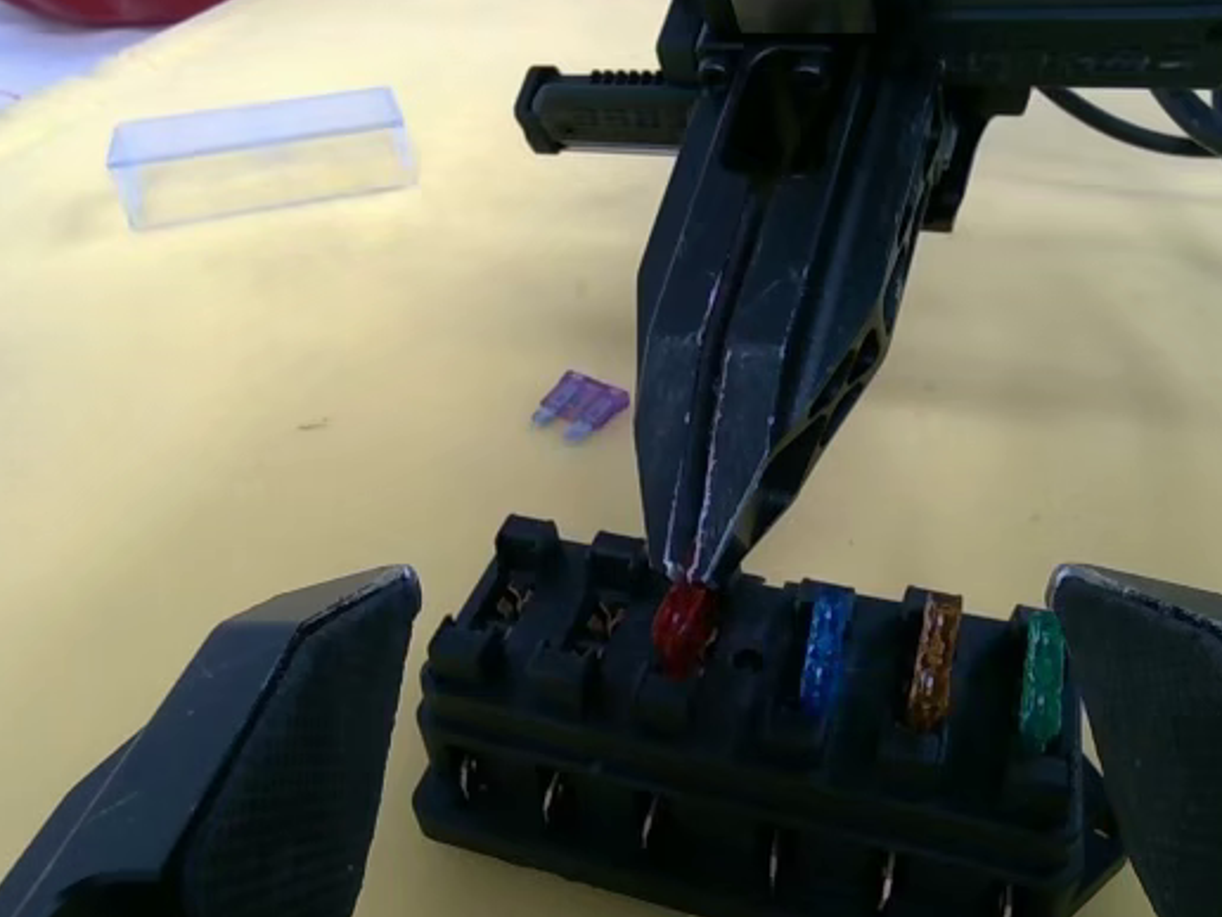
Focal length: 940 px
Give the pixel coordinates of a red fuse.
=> (685, 619)
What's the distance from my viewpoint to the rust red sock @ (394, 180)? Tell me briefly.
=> I can't answer that: there isn't a rust red sock in the photo.
